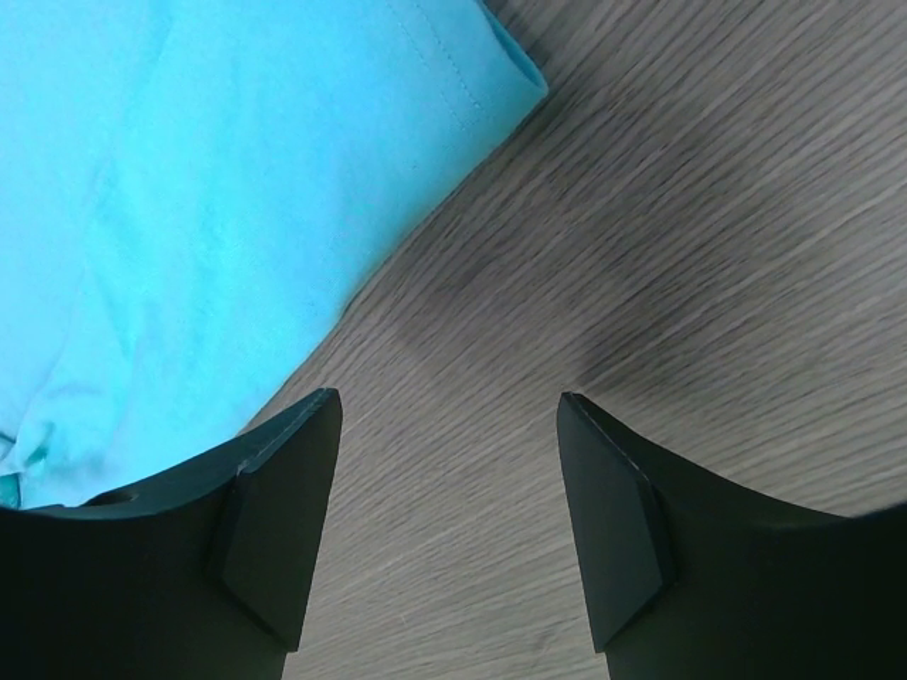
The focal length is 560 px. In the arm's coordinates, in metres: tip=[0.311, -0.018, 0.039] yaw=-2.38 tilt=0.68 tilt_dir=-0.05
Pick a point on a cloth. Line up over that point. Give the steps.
Cloth: at (216, 162)
Spot straight below the gripper: (486, 370)
Gap right in the image ≈ -0.102 m
Gap up in the image ≈ 0.056 m
Image right, in the arm's axes = (cos(yaw), sin(yaw)) = (cos(-2.38), sin(-2.38)) = (-0.724, -0.690)
Image up, in the arm's axes = (-sin(yaw), cos(yaw)) = (0.690, -0.724)
Move = gap right × image right + gap up × image up = -0.102 × (-0.724, -0.690) + 0.056 × (0.690, -0.724) = (0.112, 0.030) m
New position = tip + move = (0.311, -0.018) + (0.112, 0.030) = (0.423, 0.012) m
Length of the move = √(0.112² + 0.030²) = 0.116 m
Lined up before the move (within 0.02 m)? 0.116 ≥ 0.02, so no
